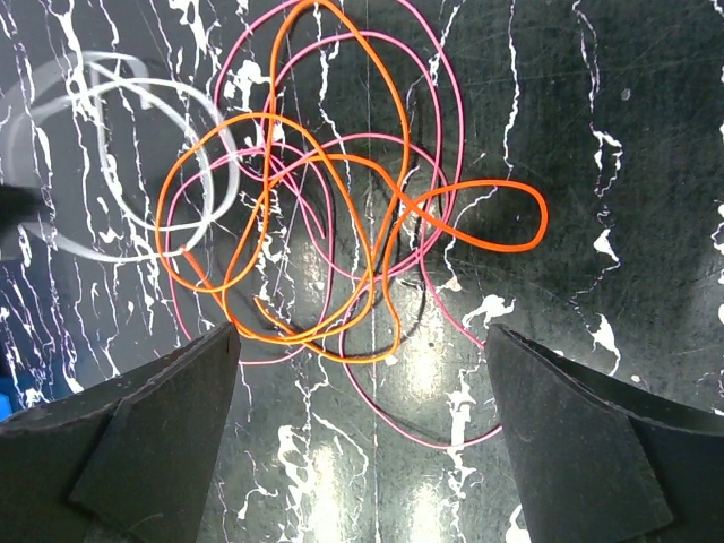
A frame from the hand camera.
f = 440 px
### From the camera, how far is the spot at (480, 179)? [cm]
16.9 cm

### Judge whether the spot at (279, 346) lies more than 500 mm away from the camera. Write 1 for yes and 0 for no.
0

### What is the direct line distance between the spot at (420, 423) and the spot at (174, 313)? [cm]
16.4 cm

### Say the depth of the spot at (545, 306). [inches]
6.7 in

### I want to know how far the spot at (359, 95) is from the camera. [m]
0.183 m

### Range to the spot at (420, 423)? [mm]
209 mm

